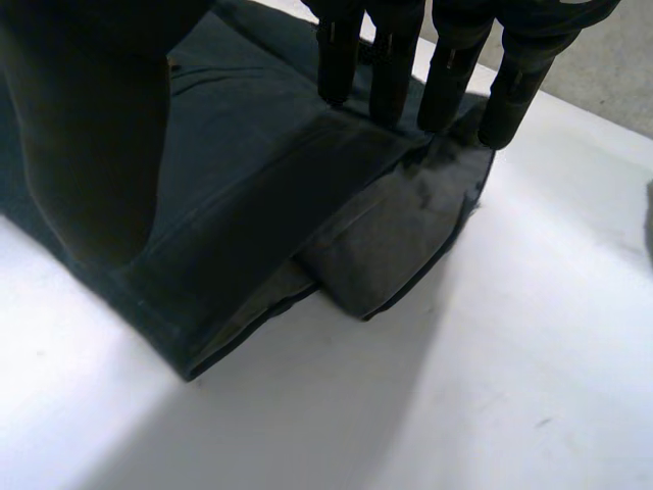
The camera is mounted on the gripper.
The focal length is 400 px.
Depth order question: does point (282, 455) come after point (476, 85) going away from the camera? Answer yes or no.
no
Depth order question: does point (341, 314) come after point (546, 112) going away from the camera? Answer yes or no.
no
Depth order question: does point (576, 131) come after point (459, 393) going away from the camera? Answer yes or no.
yes
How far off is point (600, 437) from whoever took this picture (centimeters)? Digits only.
16.3
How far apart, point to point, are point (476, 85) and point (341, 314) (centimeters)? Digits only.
45.1
